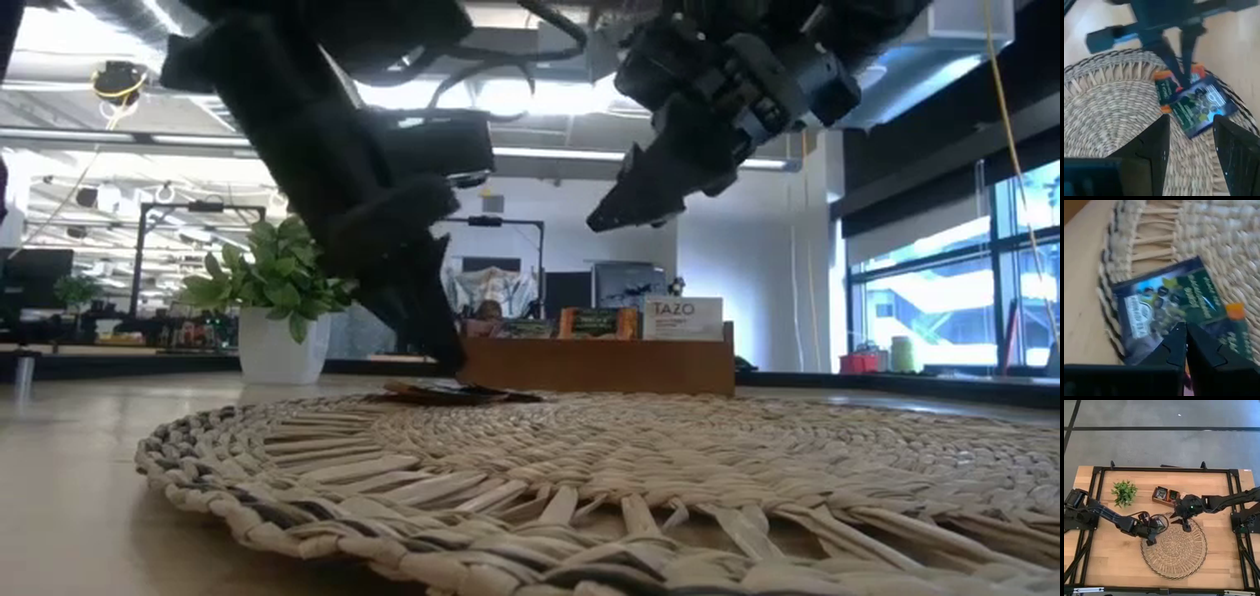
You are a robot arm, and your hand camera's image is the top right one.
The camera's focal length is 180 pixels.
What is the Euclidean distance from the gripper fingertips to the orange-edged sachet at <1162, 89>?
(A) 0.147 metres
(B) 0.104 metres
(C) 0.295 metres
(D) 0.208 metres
(A) 0.147 metres
